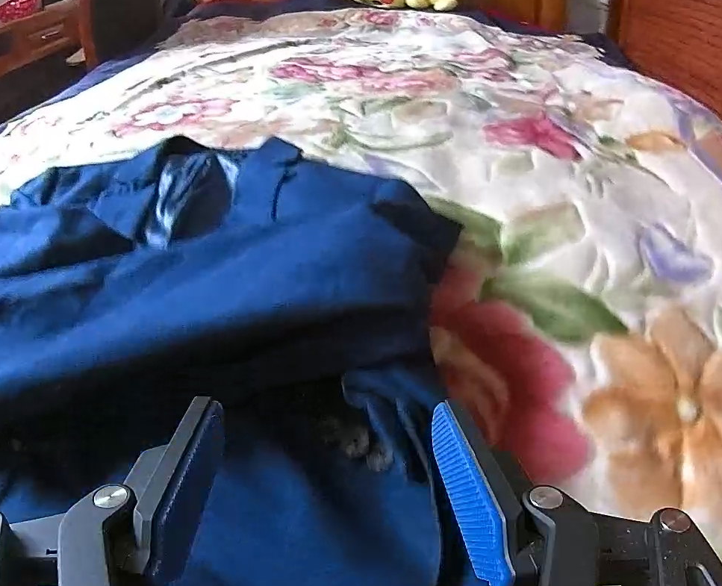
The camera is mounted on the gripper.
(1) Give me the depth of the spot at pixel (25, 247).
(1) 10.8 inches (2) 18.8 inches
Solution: 1
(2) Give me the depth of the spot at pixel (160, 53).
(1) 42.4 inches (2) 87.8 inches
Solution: 1
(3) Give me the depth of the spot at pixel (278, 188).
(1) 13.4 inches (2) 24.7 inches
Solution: 1
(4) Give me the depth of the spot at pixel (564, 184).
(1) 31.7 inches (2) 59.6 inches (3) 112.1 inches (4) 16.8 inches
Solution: 4
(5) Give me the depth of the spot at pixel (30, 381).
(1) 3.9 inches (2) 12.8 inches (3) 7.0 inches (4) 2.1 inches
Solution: 3
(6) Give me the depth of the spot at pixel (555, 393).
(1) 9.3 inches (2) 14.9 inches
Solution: 1
